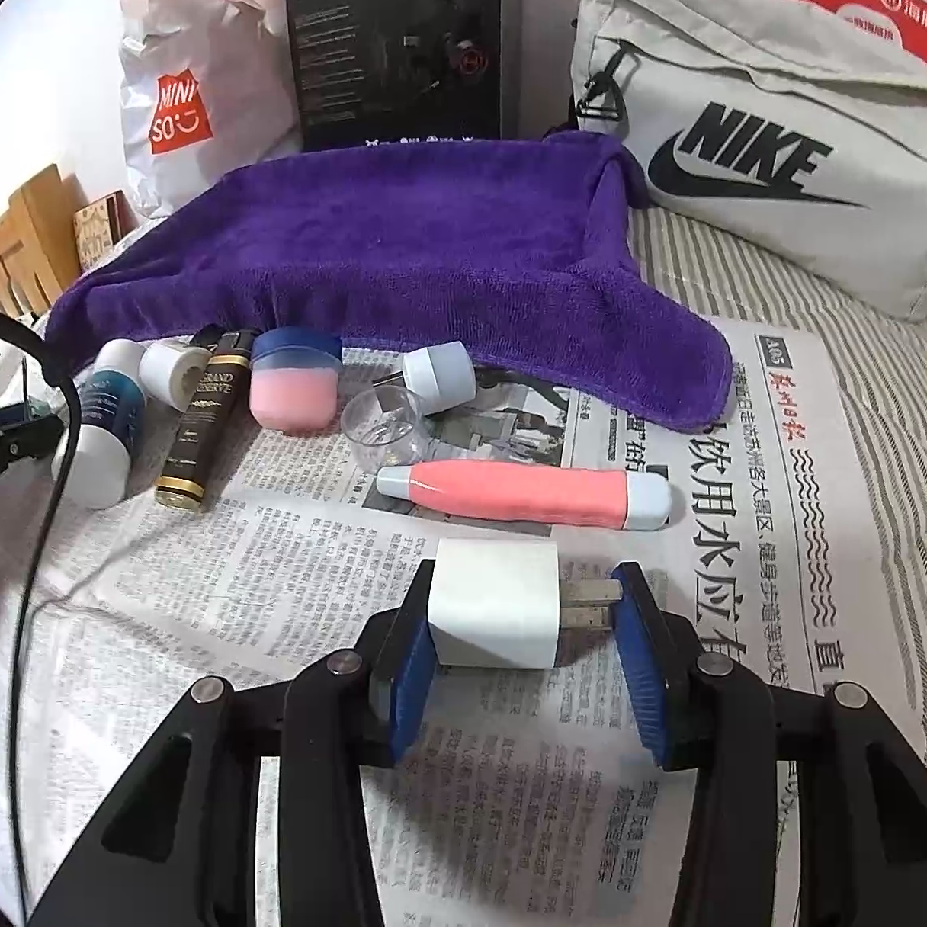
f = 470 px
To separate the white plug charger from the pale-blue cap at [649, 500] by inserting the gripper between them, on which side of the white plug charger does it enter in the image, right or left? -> right
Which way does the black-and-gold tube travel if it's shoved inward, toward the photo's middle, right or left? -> right
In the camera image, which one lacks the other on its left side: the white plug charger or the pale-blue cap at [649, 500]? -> the white plug charger
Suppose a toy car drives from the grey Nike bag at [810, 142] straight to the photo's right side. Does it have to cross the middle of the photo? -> no
